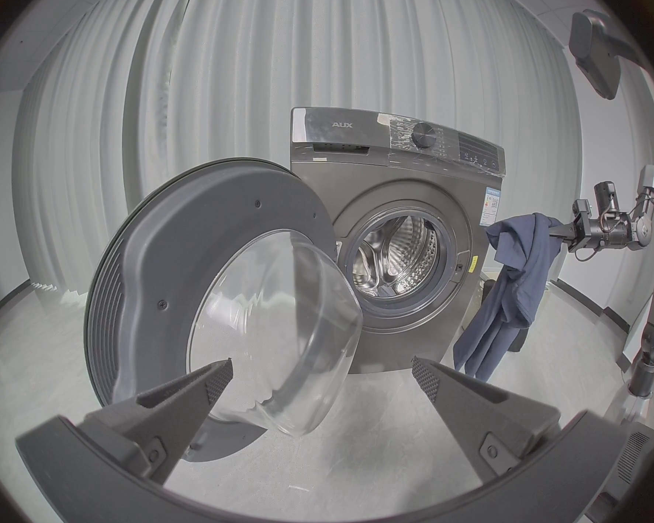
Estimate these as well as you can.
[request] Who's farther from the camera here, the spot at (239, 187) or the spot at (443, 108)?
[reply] the spot at (443, 108)
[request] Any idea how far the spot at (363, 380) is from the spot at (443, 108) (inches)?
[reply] Approximately 52.9 inches.
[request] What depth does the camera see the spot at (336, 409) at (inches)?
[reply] Depth: 21.1 inches.
